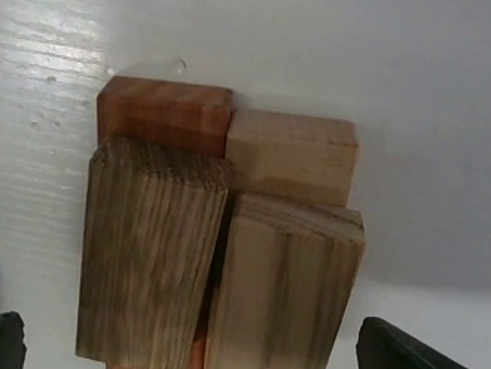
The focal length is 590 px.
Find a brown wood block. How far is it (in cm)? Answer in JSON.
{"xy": [292, 261], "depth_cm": 13.2}
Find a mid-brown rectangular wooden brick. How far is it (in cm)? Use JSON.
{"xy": [156, 200], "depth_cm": 12.7}
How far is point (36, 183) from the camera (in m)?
0.163
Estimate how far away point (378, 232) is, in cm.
15.8
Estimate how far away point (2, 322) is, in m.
0.140
